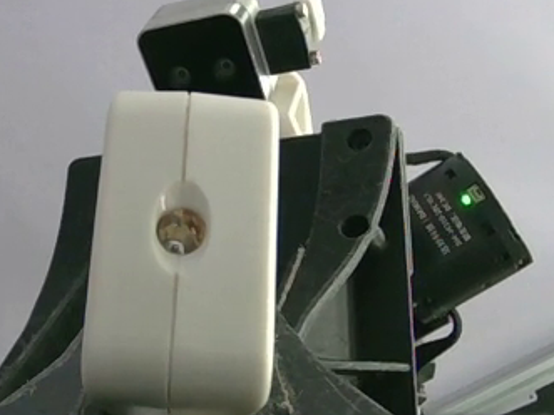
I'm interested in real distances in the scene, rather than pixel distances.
Tell me how far it is between the spot at pixel x=502, y=312 and the spot at pixel x=409, y=62.
=> 33.0 centimeters
Length of the straight line joining the spot at pixel x=39, y=350 and the spot at pixel x=136, y=198?
=> 13.1 centimeters
Camera distance of the spot at pixel x=409, y=62?
=> 83.2 centimeters
How far is the spot at pixel x=451, y=129 from where the picture was taken?
=> 85.6 centimeters
Is the spot at pixel x=56, y=399 nearer the camera than the spot at pixel x=502, y=312, or is it the reverse?
=> the spot at pixel x=56, y=399
What's the z-distance of the spot at pixel x=136, y=198 from the camera?
=> 7.5 centimeters
Which object, the spot at pixel x=39, y=350 or the spot at pixel x=261, y=82, has more distance to the camera?
=> the spot at pixel x=261, y=82
